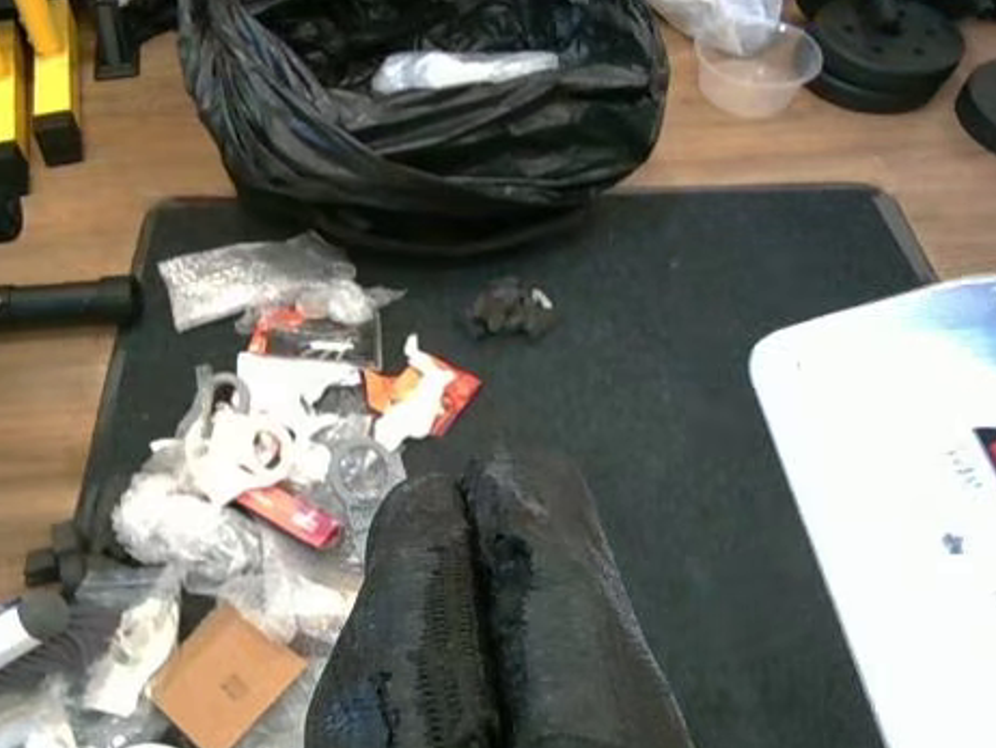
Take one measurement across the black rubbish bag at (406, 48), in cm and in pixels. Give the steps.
Real size ~ 49.4 cm
Edges: (183, 66), (656, 29)
Size in the image = sqrt((656 - 183)**2 + (66 - 29)**2) = 474 px
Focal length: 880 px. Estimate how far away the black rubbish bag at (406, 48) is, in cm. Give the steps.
Depth = focal length * real size / size in the image = 880 * 49.4 / 474 = 91.7 cm
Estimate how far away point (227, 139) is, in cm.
87.7
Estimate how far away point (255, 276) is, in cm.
99.0
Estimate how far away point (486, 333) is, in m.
0.963
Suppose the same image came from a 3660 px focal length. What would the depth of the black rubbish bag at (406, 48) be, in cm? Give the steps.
Depth = focal length * real size / size in the image = 3660 * 49.4 / 474 = 381.4 cm
